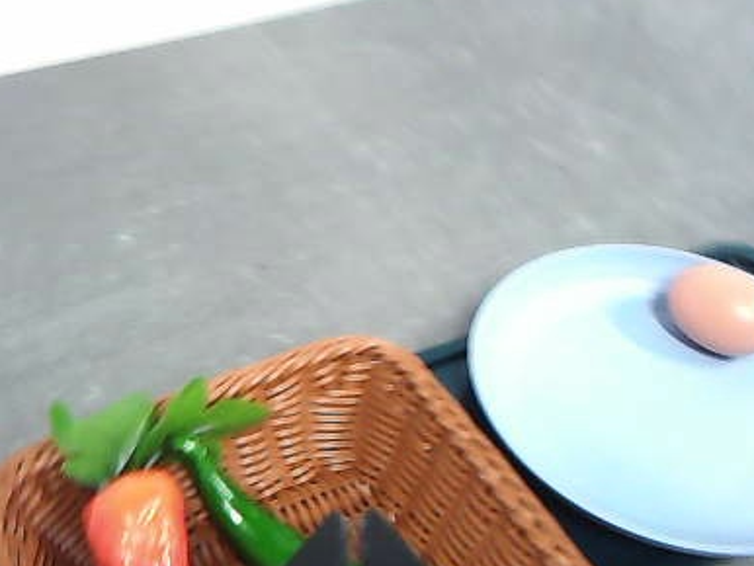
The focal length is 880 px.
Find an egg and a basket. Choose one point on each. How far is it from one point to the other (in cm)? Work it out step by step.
Egg: pixel (723, 311), depth ~ 47.9 cm
Basket: pixel (364, 430), depth ~ 41.6 cm
Difference across the image ~ 20.2 cm
Depth difference = 47.9 - 41.6 = 6.3 cm
Total distance = sqrt(difference across the image**2 + depth difference**2) = sqrt(20.2**2 + 6.3**2) = 21.2 cm
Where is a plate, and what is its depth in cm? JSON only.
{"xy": [694, 449], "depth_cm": 44.6}
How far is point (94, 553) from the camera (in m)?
0.333
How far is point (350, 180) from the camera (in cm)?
61.1
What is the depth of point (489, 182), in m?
0.615
